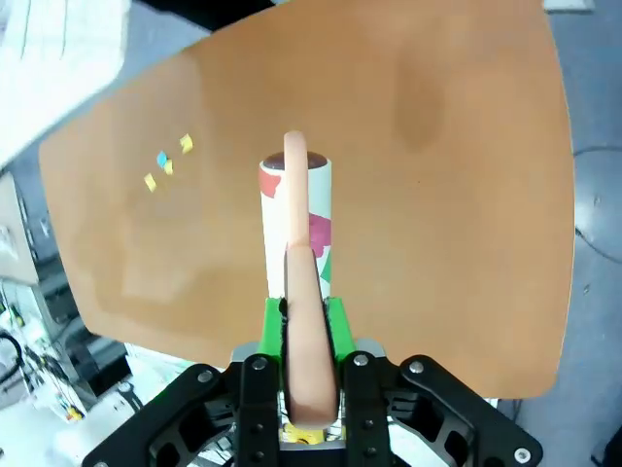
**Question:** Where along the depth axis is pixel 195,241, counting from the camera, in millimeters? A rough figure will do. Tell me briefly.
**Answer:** I'd estimate 589 mm.

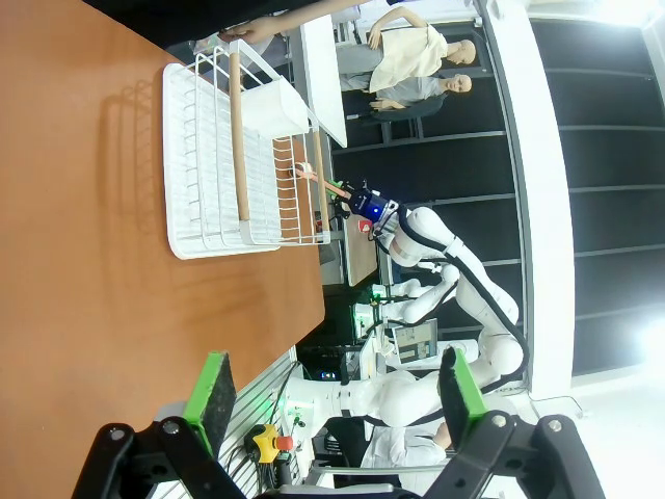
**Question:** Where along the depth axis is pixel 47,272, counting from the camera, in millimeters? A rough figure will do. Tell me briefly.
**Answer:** I'd estimate 287 mm.

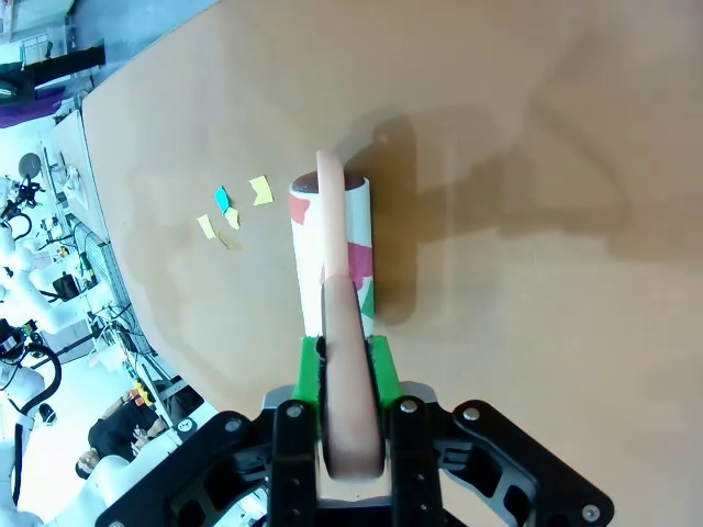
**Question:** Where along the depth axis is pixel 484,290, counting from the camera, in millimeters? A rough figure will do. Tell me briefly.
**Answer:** I'd estimate 200 mm.

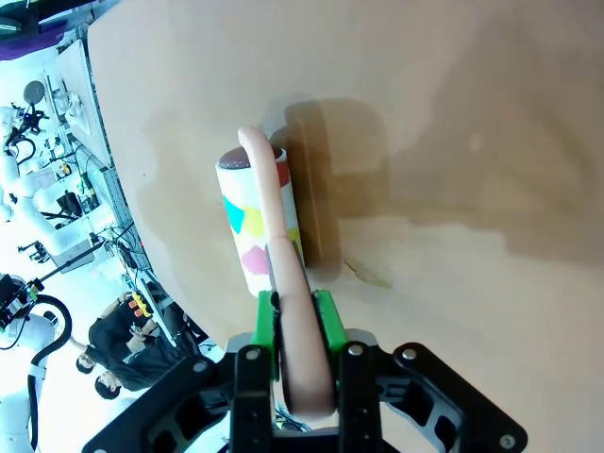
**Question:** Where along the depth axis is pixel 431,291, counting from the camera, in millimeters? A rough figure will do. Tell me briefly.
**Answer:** I'd estimate 172 mm.

